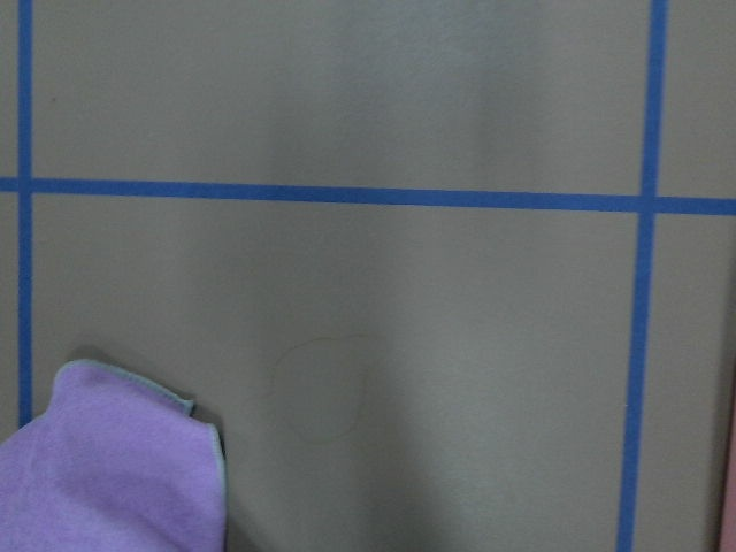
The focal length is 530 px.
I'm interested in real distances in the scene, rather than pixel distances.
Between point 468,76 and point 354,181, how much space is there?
0.094 metres

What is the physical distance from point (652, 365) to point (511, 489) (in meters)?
0.117

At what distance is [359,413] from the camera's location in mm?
346

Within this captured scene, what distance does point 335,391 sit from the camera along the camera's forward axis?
1.136 feet

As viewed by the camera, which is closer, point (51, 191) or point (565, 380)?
point (565, 380)

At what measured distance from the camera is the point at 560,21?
1.044ft

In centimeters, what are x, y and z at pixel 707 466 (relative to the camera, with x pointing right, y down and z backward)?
(20.9, 11.8, -32.7)

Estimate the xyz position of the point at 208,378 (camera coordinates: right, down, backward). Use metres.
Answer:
(-0.107, 0.070, -0.355)

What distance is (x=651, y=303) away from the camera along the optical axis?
0.324m

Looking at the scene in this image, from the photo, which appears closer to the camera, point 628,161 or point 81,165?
point 628,161

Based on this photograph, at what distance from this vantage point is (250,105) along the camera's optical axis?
339 mm

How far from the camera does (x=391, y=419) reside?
0.344 m

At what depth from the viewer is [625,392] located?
0.329 meters

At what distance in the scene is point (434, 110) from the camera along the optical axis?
328 mm

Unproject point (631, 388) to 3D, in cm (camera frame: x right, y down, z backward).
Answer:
(16.2, 7.0, -32.8)

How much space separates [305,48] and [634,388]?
0.964 feet

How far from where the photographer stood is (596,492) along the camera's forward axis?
334mm

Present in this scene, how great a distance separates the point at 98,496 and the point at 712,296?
40.4 cm

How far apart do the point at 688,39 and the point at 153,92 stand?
1.083 ft

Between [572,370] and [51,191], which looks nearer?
[572,370]

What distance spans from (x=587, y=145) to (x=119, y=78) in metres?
0.299
